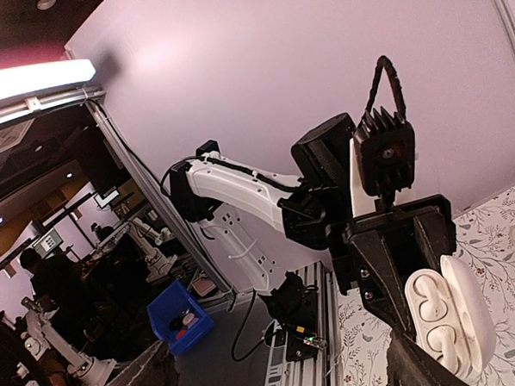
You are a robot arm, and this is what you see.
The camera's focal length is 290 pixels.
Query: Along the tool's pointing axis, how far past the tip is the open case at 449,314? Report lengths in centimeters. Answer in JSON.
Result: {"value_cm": 2.8}
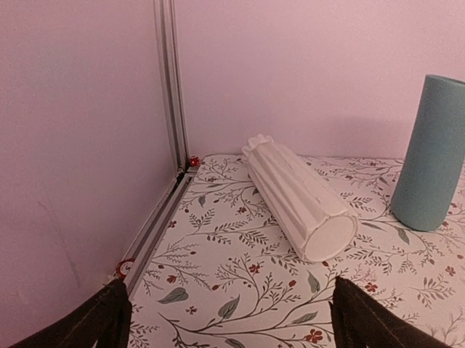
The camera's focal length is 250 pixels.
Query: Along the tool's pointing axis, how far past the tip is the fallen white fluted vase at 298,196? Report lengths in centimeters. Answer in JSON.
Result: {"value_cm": 17.1}
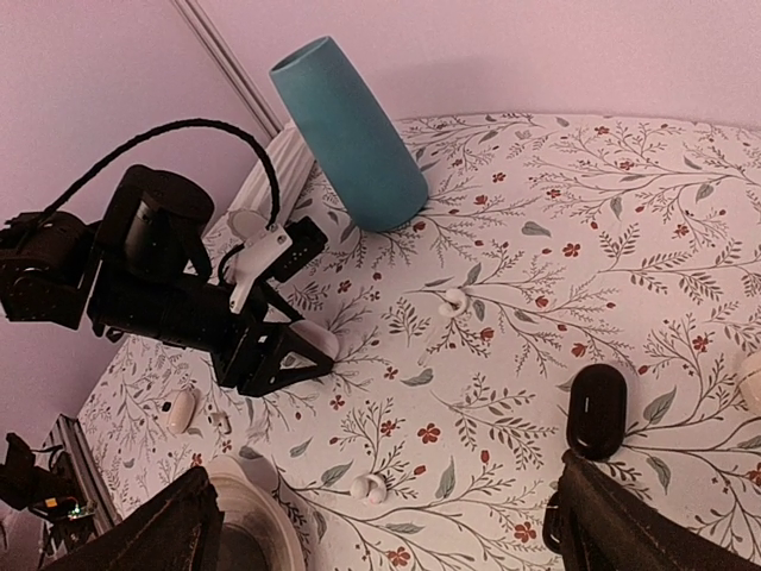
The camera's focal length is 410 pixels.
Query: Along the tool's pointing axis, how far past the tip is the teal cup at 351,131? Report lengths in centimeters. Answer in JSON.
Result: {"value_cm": 33.7}
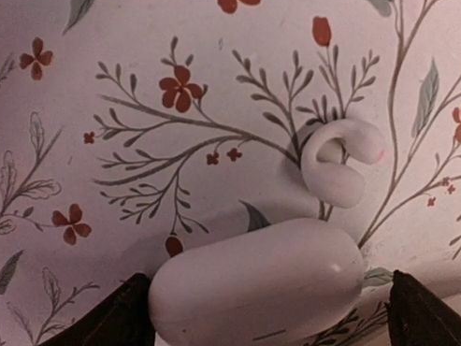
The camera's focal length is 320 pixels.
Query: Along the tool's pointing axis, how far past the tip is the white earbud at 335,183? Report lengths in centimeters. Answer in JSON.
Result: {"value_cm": 1.5}
